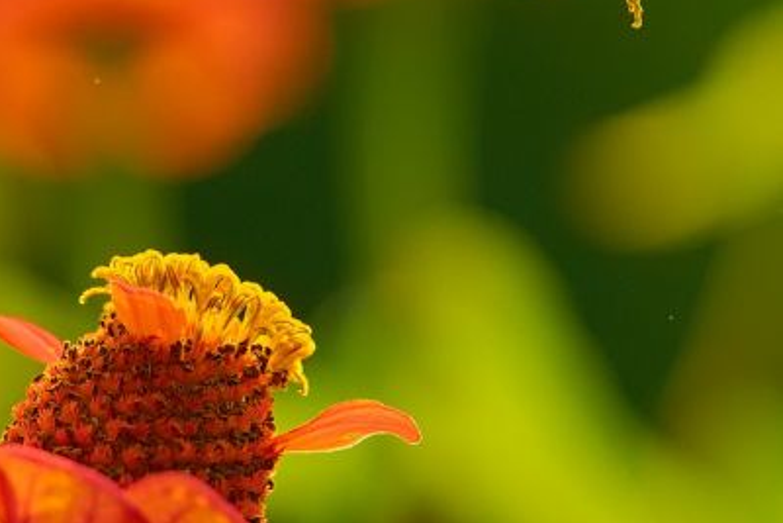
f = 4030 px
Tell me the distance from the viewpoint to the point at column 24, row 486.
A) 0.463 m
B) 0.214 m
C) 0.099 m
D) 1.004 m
B
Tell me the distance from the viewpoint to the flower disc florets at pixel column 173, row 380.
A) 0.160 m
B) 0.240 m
B
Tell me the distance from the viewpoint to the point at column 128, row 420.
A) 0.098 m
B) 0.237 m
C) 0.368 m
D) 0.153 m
B
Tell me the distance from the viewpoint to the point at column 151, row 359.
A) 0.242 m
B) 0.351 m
A
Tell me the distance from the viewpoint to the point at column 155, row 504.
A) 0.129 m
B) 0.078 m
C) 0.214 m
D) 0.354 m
C
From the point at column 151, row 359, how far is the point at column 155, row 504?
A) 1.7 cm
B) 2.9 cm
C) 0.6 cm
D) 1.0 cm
B
